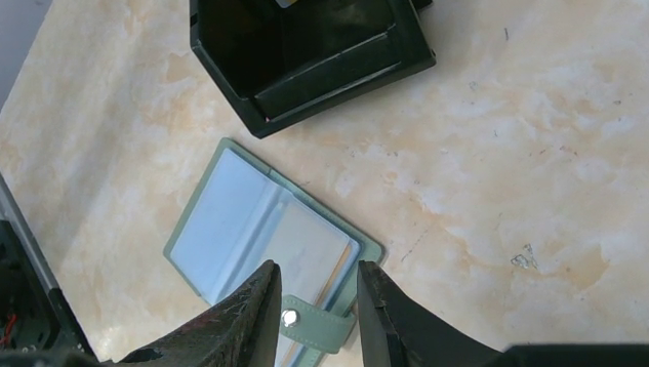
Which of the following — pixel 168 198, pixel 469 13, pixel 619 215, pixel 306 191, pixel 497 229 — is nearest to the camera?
pixel 619 215

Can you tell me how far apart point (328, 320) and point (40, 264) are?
0.37 m

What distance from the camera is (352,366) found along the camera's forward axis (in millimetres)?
239

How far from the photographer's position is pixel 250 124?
0.27 meters

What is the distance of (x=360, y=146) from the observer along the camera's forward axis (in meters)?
0.27

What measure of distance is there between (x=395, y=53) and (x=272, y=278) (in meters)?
0.15

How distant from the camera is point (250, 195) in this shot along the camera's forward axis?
0.30 meters

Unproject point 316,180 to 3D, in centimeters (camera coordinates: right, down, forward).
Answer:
(-0.5, -0.1, 28.3)

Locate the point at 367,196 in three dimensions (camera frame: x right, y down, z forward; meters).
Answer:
(0.025, 0.008, 0.259)

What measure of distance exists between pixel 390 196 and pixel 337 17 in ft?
0.43

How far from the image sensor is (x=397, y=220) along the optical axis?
0.24m

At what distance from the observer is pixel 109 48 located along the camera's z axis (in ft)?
1.56

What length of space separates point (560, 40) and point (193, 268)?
26.6 centimetres

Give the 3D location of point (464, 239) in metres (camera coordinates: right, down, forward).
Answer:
(0.071, 0.028, 0.221)

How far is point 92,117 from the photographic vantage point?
0.46 metres

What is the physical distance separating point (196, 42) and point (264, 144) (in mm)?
88

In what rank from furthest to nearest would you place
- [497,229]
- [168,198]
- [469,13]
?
[168,198] → [469,13] → [497,229]

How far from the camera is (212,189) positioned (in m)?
0.32

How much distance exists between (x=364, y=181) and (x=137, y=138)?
245 millimetres

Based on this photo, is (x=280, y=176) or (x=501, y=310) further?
(x=280, y=176)

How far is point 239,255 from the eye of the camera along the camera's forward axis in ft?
0.96

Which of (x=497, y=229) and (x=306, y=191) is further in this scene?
(x=306, y=191)

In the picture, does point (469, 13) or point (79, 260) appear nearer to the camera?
point (469, 13)
